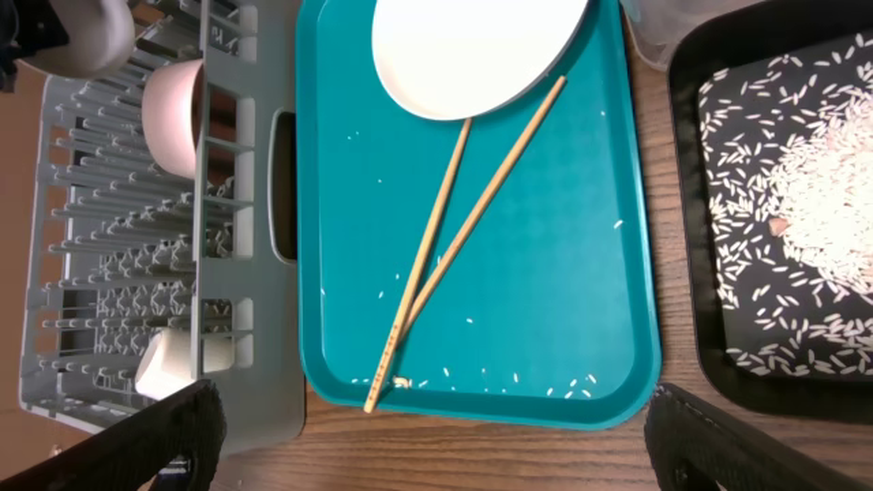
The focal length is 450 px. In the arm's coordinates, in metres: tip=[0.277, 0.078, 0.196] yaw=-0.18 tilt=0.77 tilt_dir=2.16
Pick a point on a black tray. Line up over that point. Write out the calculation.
Black tray: at (780, 26)
Where the gripper would land: (623, 332)
Offset right in the image ≈ 0.080 m
Offset up in the image ≈ 0.152 m
Image right, in the arm's axes = (cos(yaw), sin(yaw)) = (cos(-0.18), sin(-0.18)) = (0.984, -0.179)
Image up, in the arm's axes = (-sin(yaw), cos(yaw)) = (0.179, 0.984)
Move = offset right × image right + offset up × image up = 0.080 × (0.984, -0.179) + 0.152 × (0.179, 0.984) = (0.106, 0.135) m
Target = tip + move = (0.277, 0.078) + (0.106, 0.135) = (0.383, 0.213) m
Length of the move = √(0.106² + 0.135²) = 0.172 m
Already lined up (within 0.02 m)? 0.172 ≥ 0.02, so no
